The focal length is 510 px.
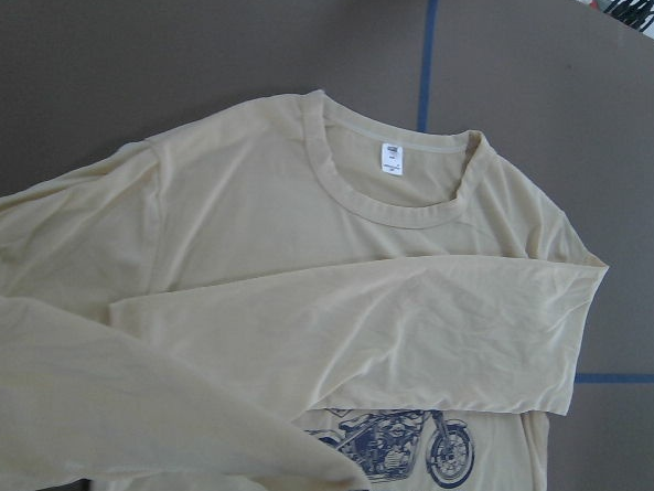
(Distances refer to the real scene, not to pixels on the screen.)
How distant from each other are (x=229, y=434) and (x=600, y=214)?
19.11 inches

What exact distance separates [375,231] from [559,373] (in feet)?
0.75

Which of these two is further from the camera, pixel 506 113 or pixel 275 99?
pixel 506 113

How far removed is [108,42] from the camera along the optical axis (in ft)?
1.11

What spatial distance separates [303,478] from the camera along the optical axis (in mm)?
206

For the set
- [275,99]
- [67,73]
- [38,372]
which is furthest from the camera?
[275,99]

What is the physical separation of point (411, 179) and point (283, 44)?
0.490 ft

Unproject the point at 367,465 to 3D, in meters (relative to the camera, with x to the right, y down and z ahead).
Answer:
(0.031, 0.169, 0.393)

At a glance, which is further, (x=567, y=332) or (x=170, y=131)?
(x=567, y=332)

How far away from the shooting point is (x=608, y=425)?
525mm

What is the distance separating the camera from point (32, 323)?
24.7 centimetres

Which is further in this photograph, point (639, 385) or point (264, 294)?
point (639, 385)

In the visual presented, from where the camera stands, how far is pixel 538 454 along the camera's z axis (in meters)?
0.47

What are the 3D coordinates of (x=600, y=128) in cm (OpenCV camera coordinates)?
(30.0, -12.8, 55.6)

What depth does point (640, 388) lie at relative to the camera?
553 mm

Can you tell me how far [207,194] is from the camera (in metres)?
0.36

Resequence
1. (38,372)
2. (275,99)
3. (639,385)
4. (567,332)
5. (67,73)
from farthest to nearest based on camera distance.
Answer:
(639,385), (567,332), (275,99), (67,73), (38,372)

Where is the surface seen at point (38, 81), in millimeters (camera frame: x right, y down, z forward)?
(-177, -101, 317)

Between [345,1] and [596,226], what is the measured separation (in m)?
0.35

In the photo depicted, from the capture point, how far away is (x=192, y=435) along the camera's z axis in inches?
8.46

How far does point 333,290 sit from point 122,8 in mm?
242

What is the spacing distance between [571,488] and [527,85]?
39.9cm

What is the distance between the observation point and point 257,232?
37.1 centimetres
